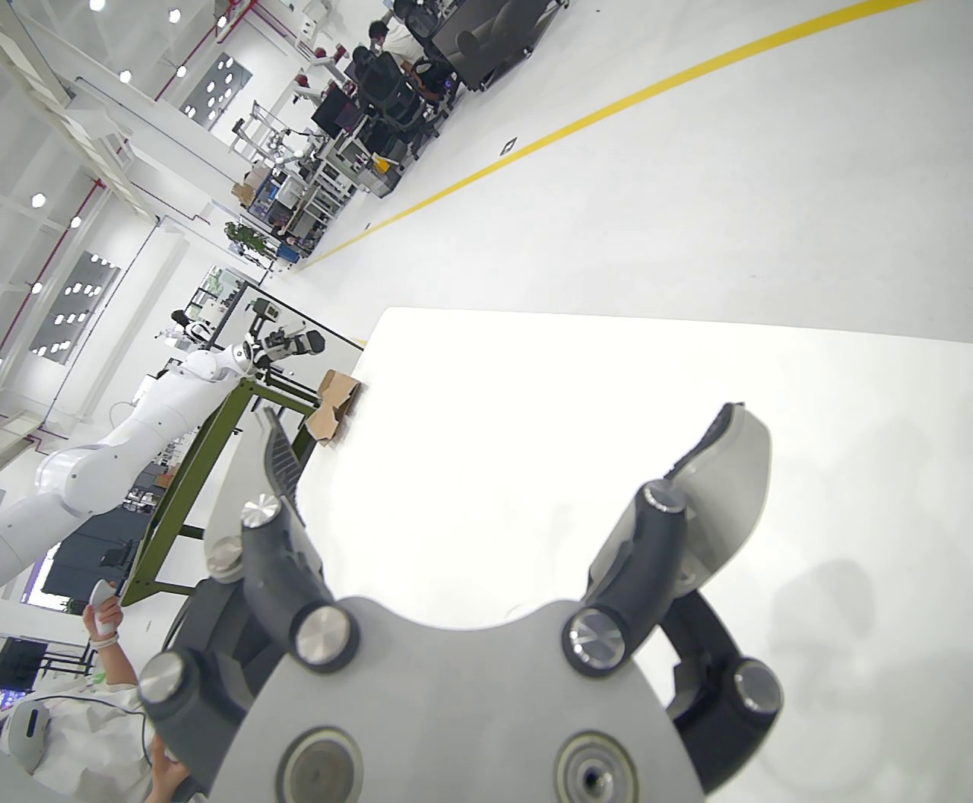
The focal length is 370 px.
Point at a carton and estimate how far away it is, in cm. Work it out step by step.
Position in the image: (332, 414)
Edge pixels: (317, 442), (347, 375)
Apparent size = sqrt((347 - 317)**2 + (442 - 375)**2) = 73 px
Real size ~ 15.6 cm
Distance from the camera = focal length * real size / apparent size = 370 * 15.6 / 73 = 79.1 cm
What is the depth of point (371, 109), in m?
3.540
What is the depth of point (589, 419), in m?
0.348
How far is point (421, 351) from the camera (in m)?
0.662
